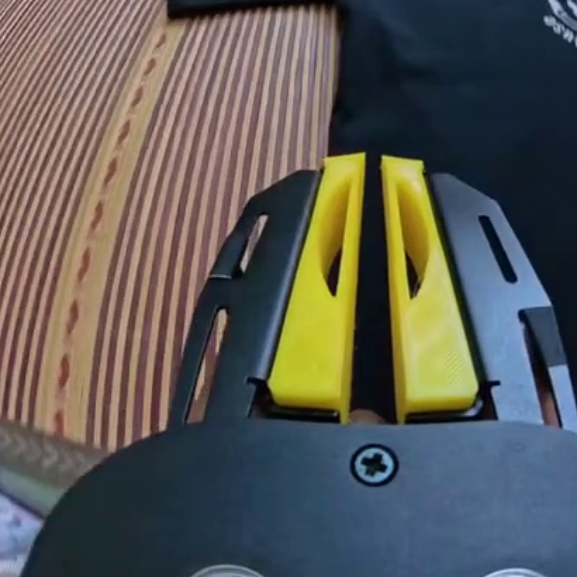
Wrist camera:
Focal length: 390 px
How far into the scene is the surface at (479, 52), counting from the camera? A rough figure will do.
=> 35 centimeters
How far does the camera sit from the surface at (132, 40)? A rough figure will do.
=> 41 centimeters
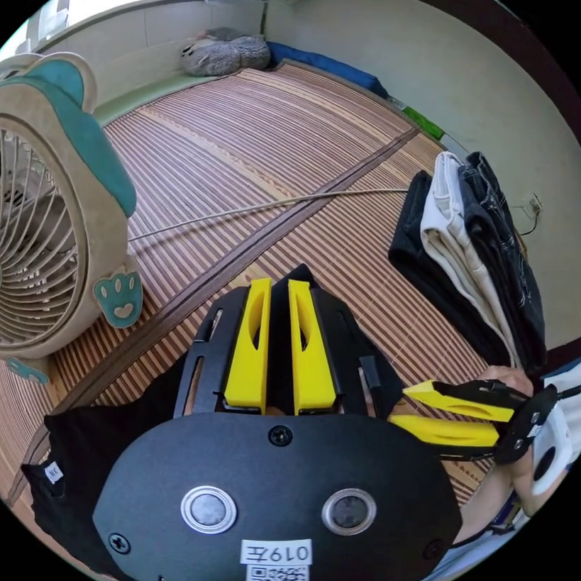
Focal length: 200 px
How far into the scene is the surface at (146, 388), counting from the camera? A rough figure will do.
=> 21 centimeters
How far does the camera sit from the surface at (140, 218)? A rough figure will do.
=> 31 centimeters
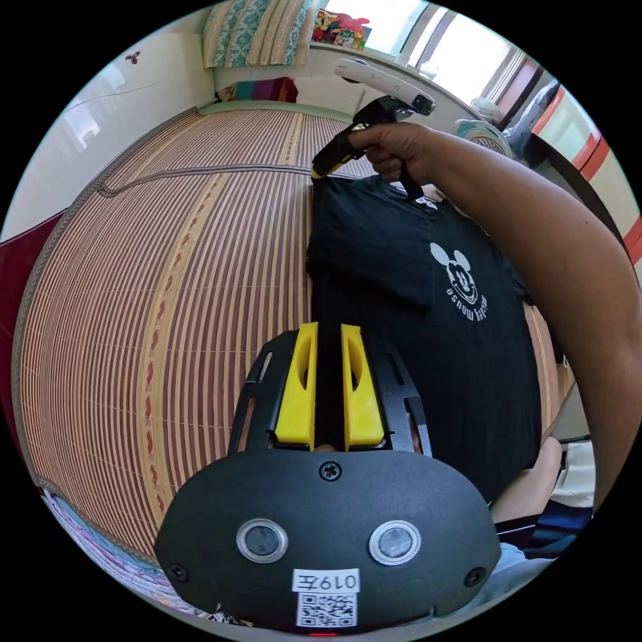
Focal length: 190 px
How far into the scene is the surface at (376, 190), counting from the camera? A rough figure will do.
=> 40 centimeters
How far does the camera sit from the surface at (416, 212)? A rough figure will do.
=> 39 centimeters
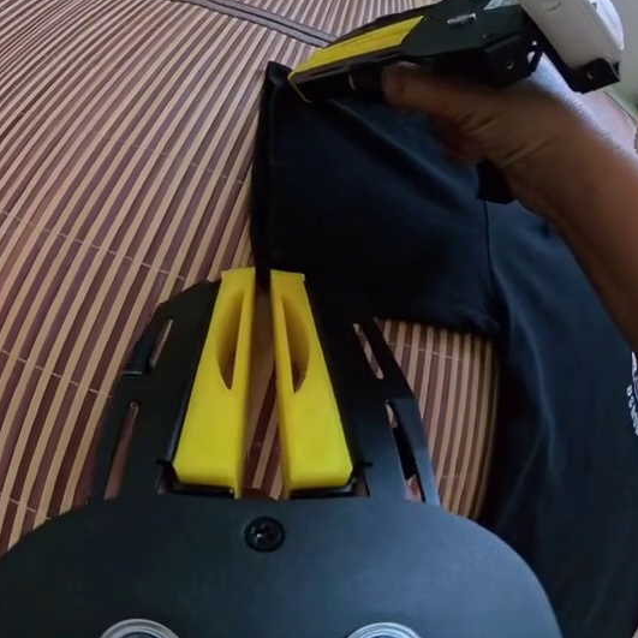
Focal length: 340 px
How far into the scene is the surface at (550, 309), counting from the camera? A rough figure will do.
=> 33 centimeters
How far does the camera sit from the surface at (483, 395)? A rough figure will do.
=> 28 centimeters
